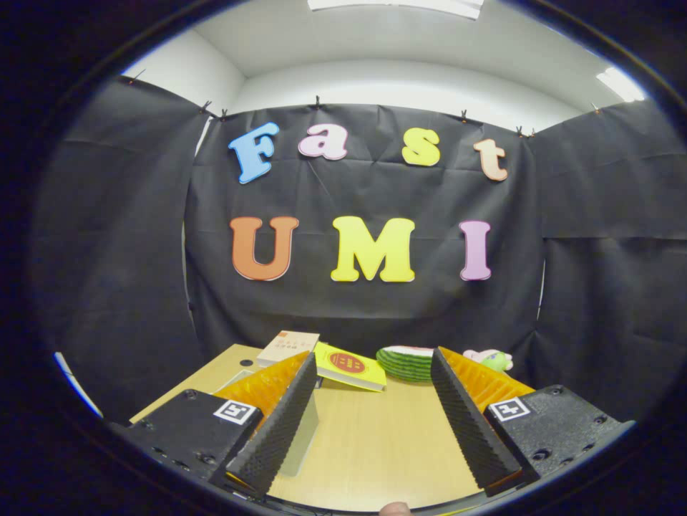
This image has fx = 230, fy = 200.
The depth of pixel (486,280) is 0.973 m.
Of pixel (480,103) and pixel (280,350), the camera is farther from pixel (480,103).
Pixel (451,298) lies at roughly 0.986 m from the camera.
